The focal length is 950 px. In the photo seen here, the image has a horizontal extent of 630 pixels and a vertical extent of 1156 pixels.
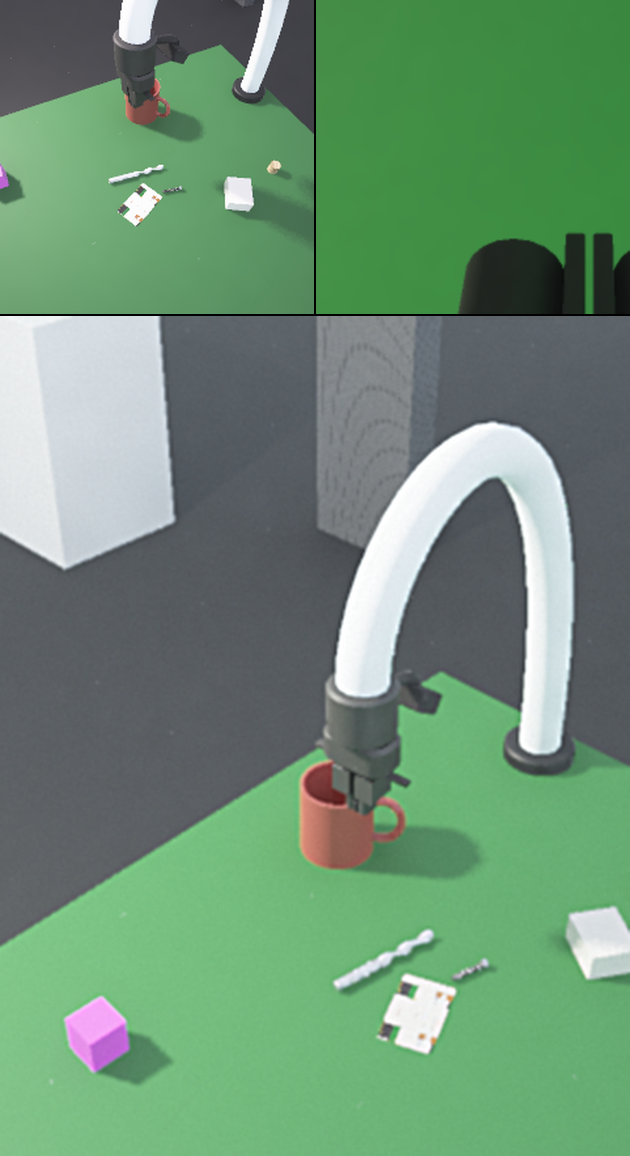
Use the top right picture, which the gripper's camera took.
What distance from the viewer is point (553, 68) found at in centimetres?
26.2

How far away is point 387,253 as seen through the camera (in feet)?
0.988

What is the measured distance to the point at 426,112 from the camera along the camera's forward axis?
0.273 m

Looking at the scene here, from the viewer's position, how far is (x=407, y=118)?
0.900ft

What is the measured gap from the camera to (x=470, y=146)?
0.278 metres

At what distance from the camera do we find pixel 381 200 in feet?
0.952

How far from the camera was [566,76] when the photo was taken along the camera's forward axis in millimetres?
263

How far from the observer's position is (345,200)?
29.1cm

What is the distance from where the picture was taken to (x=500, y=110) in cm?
27.0
